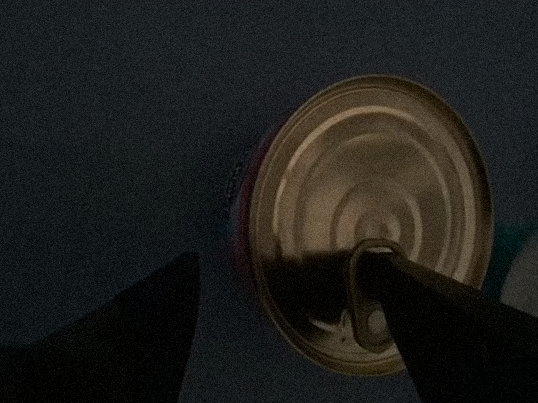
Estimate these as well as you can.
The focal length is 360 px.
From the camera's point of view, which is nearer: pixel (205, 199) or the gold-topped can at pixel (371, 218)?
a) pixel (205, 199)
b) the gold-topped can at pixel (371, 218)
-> b
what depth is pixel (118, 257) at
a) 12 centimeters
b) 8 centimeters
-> a
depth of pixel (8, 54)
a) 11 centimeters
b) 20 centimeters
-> a
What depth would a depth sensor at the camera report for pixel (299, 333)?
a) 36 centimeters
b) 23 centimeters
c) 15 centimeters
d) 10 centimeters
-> d
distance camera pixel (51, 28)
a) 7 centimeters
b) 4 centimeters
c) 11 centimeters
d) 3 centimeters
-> c
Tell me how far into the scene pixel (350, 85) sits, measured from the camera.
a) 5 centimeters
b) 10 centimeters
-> b
